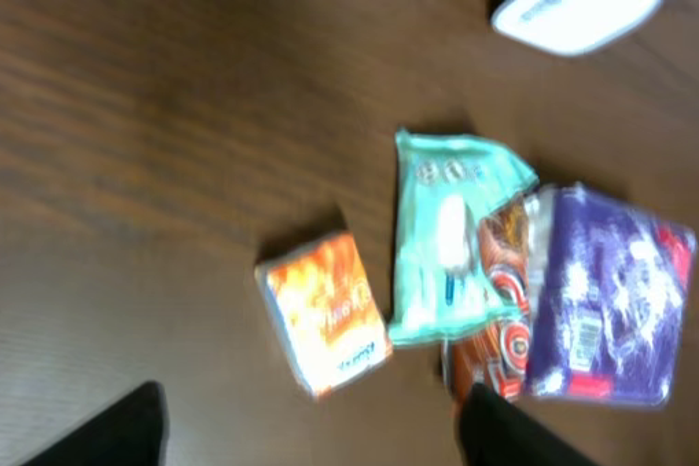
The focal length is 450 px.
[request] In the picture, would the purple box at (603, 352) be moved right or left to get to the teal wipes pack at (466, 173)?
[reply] left
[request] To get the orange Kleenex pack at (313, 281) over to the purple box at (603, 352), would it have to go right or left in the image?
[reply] right
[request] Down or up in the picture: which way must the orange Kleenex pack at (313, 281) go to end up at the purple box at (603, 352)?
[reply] down
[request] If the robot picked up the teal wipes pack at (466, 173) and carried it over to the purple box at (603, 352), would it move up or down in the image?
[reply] down
